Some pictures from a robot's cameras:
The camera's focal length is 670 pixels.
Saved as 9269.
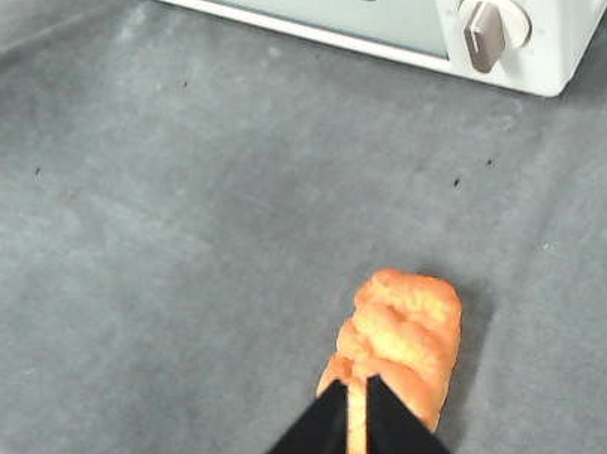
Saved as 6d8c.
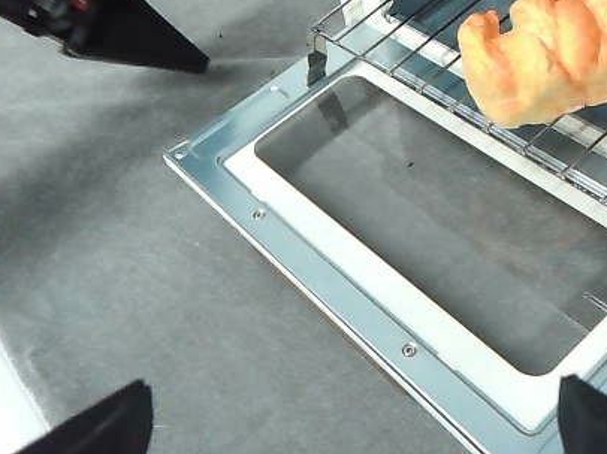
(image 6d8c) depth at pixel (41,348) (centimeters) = 40.8
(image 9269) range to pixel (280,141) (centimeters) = 43.3
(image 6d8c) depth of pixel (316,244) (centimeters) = 35.9
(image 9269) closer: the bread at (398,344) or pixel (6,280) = bread at (398,344)
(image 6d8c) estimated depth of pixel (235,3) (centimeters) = 57.3
